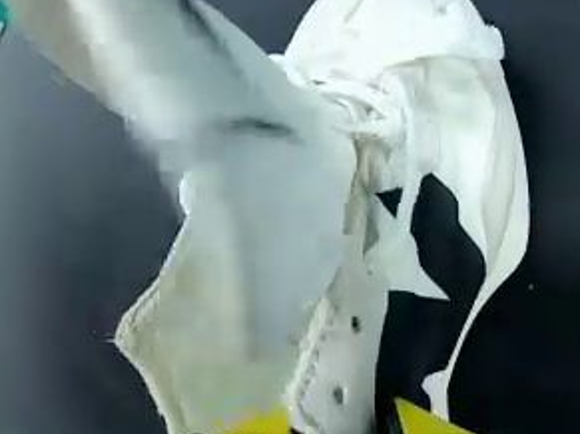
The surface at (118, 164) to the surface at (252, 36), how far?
about 12.9 cm
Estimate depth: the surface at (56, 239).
about 31.3 cm
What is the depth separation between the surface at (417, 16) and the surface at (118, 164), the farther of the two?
about 15.7 cm
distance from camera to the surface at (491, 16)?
about 18.2 cm
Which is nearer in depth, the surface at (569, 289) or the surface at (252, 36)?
the surface at (569, 289)
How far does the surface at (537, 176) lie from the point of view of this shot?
about 16.0 cm
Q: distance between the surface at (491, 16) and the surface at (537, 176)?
about 9.0 cm
